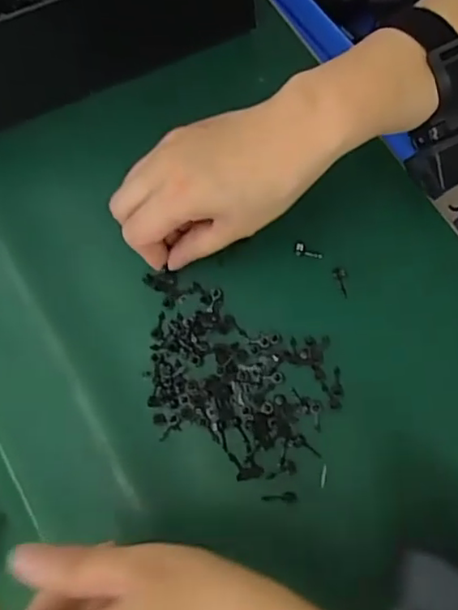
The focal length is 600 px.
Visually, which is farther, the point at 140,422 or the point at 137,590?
the point at 140,422

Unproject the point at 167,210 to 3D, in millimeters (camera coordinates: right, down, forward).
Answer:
(-31, -50, 307)

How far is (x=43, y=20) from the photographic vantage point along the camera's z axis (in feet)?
1.117

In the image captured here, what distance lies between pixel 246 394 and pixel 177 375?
4.3 centimetres

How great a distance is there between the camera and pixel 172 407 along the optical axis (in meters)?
0.356

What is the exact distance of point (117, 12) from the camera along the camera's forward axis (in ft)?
1.169

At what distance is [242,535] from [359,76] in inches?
9.94

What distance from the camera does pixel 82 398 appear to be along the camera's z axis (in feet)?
1.203

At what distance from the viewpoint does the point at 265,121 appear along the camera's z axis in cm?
30.4

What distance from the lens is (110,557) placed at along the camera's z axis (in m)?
0.265

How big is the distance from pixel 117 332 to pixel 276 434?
0.115 metres

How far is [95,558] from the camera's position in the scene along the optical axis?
26.5 cm

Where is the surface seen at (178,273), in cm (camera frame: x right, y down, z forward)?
(-3.0, -2.1, 37.3)

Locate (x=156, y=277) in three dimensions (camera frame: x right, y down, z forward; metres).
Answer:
(-0.044, -0.019, 0.374)

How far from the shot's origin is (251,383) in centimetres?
35.4

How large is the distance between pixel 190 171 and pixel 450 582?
223mm

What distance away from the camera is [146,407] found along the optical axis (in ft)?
1.176

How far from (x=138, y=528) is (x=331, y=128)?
0.774 ft

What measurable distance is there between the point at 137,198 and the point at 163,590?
0.621ft
